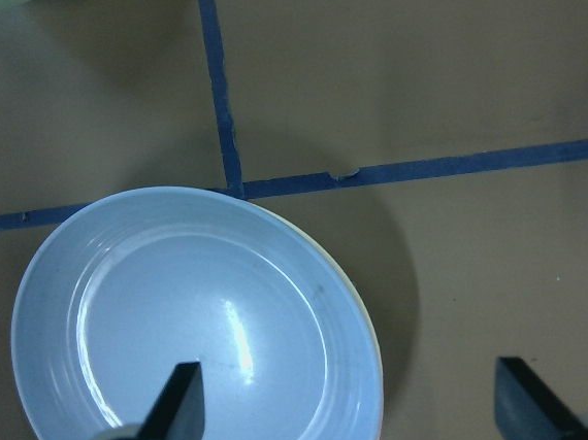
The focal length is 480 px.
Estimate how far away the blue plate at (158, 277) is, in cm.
26.0
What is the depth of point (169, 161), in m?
0.278
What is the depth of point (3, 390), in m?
0.323
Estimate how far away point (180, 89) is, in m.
0.271
